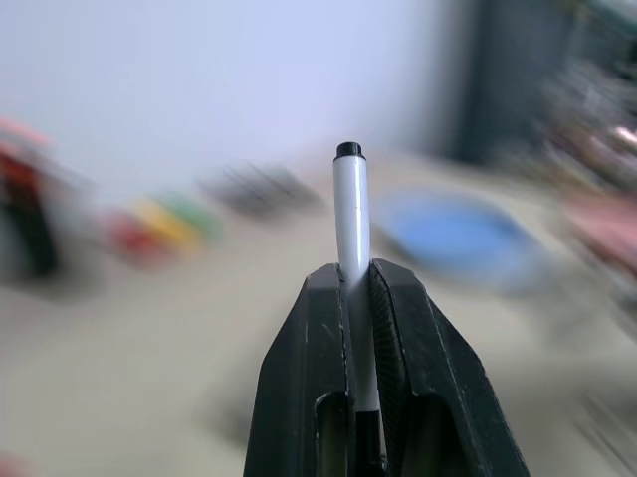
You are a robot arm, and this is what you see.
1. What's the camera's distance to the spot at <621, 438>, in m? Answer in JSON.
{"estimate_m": 0.27}
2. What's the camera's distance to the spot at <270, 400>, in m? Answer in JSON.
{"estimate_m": 0.06}
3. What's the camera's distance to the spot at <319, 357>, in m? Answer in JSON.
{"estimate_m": 0.06}
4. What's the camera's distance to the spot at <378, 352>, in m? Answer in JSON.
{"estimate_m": 0.07}
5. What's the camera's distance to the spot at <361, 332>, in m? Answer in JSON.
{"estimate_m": 0.09}
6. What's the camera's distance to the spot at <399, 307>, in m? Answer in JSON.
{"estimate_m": 0.07}
